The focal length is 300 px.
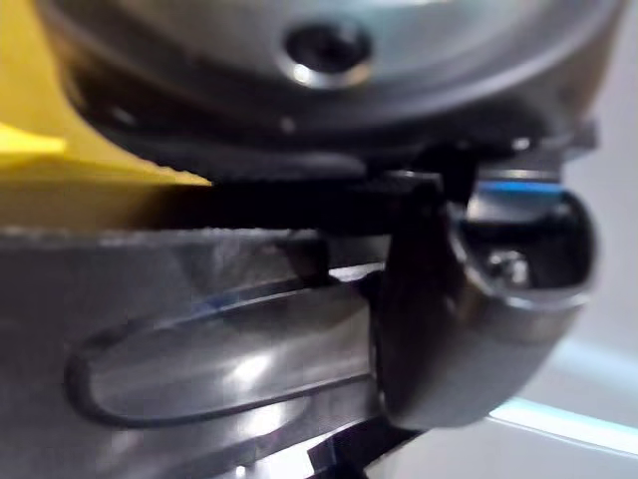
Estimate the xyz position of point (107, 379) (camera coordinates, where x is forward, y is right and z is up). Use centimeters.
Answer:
(6.5, -5.0, -2.7)

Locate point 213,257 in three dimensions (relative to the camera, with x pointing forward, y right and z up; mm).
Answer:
(67, -27, -1)

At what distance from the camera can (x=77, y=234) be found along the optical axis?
0.056 metres

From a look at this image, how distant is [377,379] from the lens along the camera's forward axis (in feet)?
0.285

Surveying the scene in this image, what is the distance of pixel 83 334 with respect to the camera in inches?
2.41

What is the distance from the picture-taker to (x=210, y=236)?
6.5 cm

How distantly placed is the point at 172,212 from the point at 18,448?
61 millimetres

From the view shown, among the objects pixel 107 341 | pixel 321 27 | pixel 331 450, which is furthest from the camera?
pixel 331 450

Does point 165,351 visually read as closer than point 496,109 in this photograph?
No

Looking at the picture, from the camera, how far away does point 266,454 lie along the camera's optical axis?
89 millimetres

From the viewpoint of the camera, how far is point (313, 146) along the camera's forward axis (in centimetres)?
5.2

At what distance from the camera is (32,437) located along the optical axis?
2.44 inches

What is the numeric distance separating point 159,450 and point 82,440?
0.017 meters

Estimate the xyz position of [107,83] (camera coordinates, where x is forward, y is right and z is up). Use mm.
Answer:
(44, -33, 25)

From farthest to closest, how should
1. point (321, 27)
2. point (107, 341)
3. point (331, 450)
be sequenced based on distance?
point (331, 450)
point (107, 341)
point (321, 27)

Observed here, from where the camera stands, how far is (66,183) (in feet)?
0.201

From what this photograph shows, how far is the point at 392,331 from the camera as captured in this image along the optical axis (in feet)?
0.229

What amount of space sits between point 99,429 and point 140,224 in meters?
0.048

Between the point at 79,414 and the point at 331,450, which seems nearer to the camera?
the point at 79,414

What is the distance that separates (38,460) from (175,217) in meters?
0.063

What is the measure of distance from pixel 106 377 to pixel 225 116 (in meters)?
0.062

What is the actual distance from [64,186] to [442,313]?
79 millimetres

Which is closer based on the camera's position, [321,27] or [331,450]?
[321,27]
